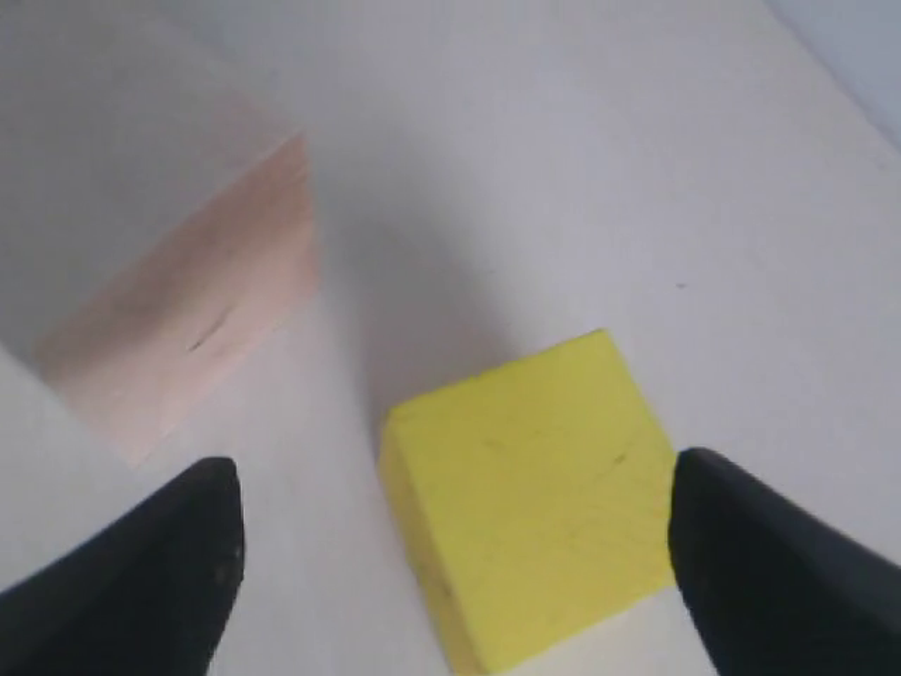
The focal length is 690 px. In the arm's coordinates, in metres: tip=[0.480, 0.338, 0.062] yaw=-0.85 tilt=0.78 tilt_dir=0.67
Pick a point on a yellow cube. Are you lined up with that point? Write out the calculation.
Yellow cube: at (527, 472)
Where the gripper would land, going straight down: (445, 527)
Error right in the picture: about 0.018 m
Error up in the picture: about 0.012 m
Picture right, in the arm's axes = (cos(yaw), sin(yaw)) = (cos(-0.85), sin(-0.85)) = (0.660, -0.751)
Picture up, in the arm's axes = (-sin(yaw), cos(yaw)) = (0.751, 0.660)
Move = error right * picture right + error up * picture up = 0.018 * (0.660, -0.751) + 0.012 * (0.751, 0.660) = (0.021, -0.006) m
New position = tip + move = (0.480, 0.338) + (0.021, -0.006) = (0.501, 0.332) m
Distance to move = sqrt(0.021^2 + (-0.006)^2) = 0.022 m
Lined up (within 0.02 m)? 0.022 >= 0.02, so no
